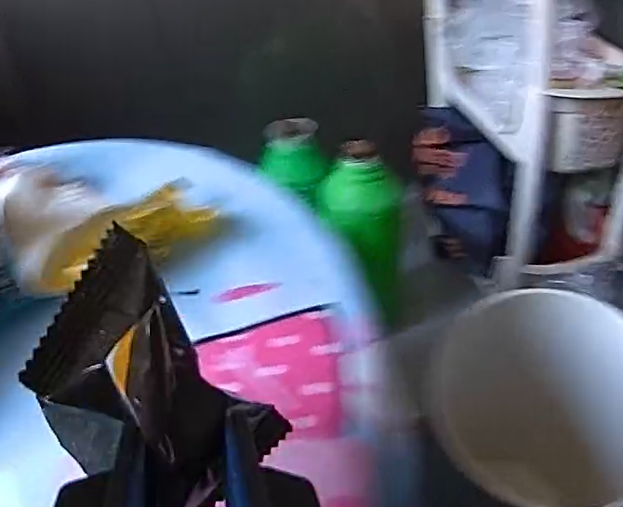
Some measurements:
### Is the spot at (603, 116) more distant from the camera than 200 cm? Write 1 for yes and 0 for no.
0

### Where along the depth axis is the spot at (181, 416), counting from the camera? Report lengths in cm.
12

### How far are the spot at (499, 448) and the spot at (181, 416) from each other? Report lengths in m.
0.51

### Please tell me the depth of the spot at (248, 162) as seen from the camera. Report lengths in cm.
124

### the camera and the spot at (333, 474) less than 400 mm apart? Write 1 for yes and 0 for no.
1

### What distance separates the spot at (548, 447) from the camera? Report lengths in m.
0.52

